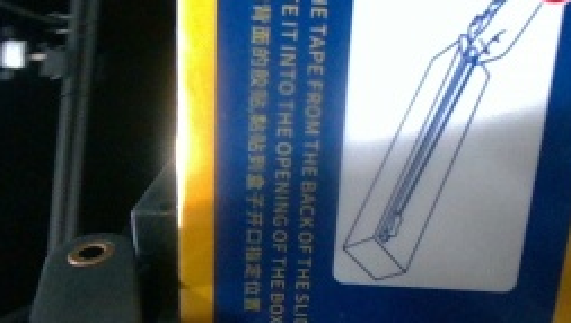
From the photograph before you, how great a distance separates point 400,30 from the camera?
0.06 metres

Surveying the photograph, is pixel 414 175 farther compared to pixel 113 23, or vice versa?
pixel 113 23

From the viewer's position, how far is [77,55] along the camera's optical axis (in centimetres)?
81.9

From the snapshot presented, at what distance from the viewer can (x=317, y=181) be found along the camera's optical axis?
0.07m

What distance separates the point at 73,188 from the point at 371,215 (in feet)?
2.93

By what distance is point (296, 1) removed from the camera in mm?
63

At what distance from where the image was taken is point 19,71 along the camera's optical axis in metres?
0.83

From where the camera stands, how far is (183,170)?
71 millimetres

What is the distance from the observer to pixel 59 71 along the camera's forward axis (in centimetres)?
81.6

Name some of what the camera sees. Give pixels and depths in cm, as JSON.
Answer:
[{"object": "box", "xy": [418, 152], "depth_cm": 6.8}]

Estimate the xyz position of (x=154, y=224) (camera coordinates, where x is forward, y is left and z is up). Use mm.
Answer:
(78, 20, -10)

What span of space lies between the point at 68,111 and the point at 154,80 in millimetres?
152

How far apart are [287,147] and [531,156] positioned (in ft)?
0.11

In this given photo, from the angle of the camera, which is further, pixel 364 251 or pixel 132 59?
pixel 132 59

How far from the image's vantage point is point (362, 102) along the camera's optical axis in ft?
0.22

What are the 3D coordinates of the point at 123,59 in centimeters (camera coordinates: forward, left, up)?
(85.9, 28.1, 17.7)
